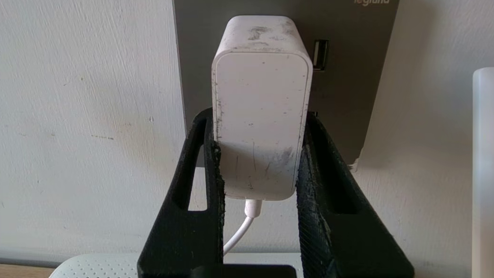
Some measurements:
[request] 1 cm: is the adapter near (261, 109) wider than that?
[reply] Yes.
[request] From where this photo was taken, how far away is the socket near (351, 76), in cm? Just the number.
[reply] 13.8
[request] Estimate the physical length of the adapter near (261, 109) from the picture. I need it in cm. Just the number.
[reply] 7.2
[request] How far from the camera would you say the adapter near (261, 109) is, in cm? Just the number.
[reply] 10.1
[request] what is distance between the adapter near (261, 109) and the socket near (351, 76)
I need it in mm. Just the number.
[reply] 61
